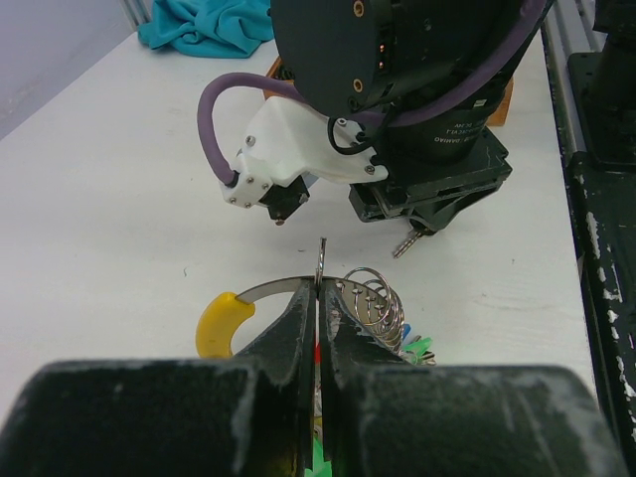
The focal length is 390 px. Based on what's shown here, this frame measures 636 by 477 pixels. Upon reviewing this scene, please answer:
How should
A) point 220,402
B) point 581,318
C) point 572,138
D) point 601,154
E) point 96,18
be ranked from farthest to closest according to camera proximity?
1. point 96,18
2. point 572,138
3. point 601,154
4. point 581,318
5. point 220,402

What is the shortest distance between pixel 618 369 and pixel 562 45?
0.42 metres

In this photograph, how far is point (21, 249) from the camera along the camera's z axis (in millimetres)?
382

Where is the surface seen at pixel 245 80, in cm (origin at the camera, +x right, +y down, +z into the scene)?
(-4.0, -8.1, 19.9)

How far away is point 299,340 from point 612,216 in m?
0.32

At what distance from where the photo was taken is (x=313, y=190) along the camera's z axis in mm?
376

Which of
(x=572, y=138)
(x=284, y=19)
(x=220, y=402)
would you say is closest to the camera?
(x=220, y=402)

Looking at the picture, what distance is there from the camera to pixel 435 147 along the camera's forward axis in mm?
203

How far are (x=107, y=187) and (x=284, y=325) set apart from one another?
1.340ft

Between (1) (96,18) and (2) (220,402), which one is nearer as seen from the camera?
(2) (220,402)

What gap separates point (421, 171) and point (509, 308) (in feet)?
0.42

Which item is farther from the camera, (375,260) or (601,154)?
(601,154)

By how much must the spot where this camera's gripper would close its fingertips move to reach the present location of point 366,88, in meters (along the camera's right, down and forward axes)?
(0.016, -0.068, -0.023)

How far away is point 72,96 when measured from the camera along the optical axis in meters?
0.59

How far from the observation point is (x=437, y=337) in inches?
10.38

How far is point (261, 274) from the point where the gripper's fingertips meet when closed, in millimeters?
178

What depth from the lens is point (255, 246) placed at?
340mm

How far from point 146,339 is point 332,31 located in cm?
26.4

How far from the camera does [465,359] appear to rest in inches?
9.89

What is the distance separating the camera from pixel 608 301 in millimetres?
260

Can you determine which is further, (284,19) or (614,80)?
(614,80)

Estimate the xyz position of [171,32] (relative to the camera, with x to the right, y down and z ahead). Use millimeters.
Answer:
(-243, -327, 612)

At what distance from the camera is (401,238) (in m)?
0.32

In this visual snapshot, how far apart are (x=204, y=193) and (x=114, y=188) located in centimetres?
11.2

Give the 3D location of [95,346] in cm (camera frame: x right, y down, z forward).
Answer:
(-17.7, 8.4, 29.9)

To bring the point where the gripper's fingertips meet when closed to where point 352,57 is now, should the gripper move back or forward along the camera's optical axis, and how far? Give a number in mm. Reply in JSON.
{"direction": "back", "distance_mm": 26}

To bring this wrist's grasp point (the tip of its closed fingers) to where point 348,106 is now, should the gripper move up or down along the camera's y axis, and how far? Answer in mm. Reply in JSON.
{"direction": "up", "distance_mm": 65}
